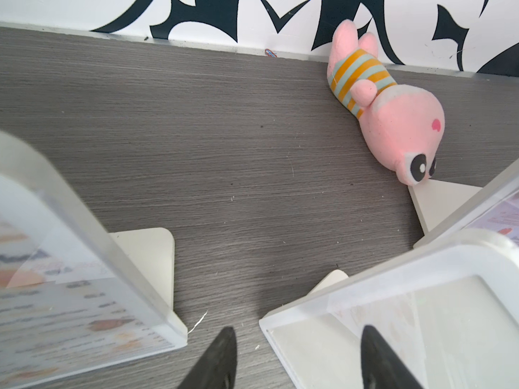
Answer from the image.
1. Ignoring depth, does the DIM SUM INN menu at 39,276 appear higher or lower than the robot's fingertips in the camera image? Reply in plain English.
In the camera image, the DIM SUM INN menu at 39,276 appears higher than the robot's fingertips.
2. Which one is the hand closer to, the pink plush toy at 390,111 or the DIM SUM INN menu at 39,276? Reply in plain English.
Pretty sure it's the DIM SUM INN menu.
